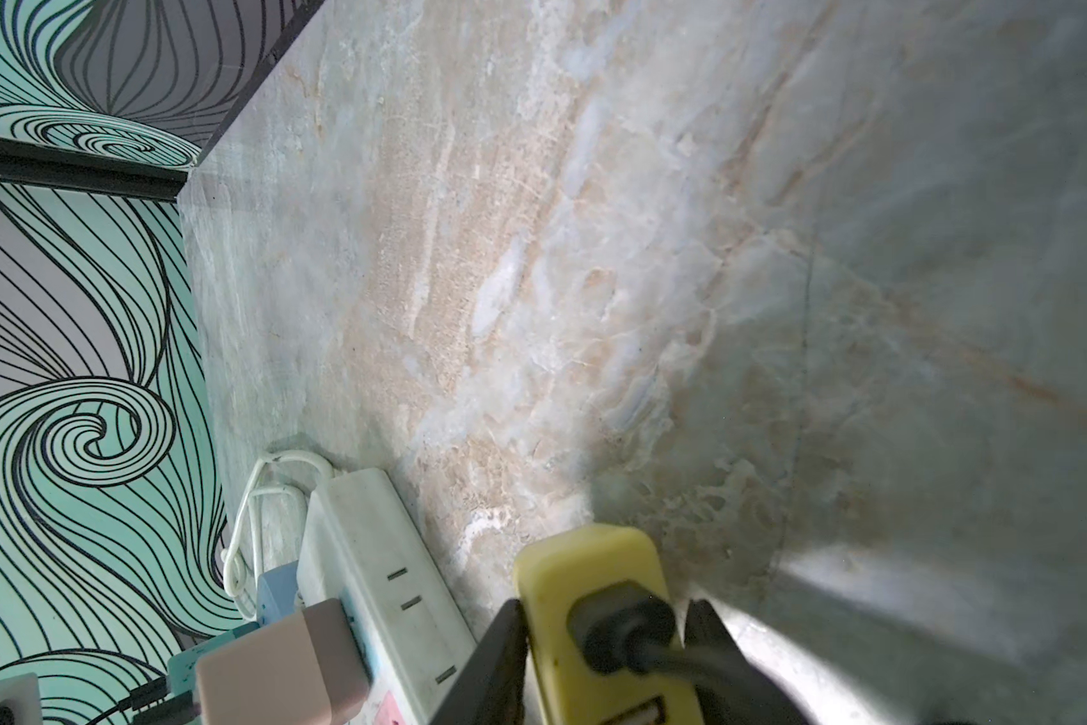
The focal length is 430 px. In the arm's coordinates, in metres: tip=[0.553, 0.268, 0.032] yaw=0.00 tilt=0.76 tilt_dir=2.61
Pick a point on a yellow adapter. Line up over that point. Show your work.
Yellow adapter: at (597, 670)
Going straight down, the gripper lands at: (599, 625)
Gap right in the picture ≈ 0.013 m
Gap up in the picture ≈ 0.007 m (measured parallel to the ground, though from here the point appears below the landing spot)
Picture right, in the arm's axes = (cos(yaw), sin(yaw)) = (cos(0.00), sin(0.00)) = (1.000, 0.000)
Picture up, in the arm's axes = (-sin(yaw), cos(yaw)) = (0.000, 1.000)
Move = gap right · picture right + gap up · picture up = 0.013 · (1.000, 0.000) + 0.007 · (0.000, 1.000) = (0.013, 0.007) m
New position = tip + move = (0.553, 0.268) + (0.013, 0.007) = (0.566, 0.275) m
Distance to move = √(0.013² + 0.007²) = 0.015 m
Lined up before the move (within 0.02 m)? 0.015 < 0.02, so yes
